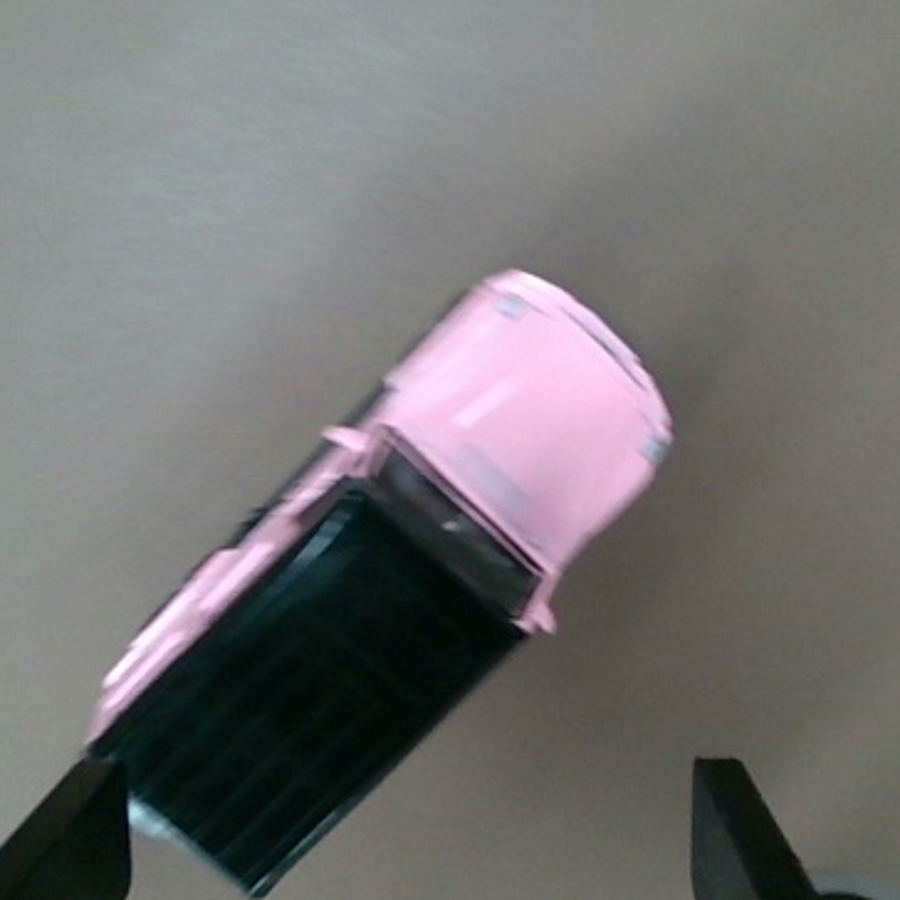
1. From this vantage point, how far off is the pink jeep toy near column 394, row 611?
Around 168 mm.
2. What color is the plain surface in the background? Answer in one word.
Grey
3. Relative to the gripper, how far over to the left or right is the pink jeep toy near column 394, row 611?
3 mm to the left.
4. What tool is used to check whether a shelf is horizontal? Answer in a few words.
A spirit level
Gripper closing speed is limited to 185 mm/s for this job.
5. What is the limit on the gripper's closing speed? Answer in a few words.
185 mm/s
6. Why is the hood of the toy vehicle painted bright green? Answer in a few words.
It isn't green; it's pink.
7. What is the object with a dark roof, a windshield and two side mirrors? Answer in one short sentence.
It is a toy car.
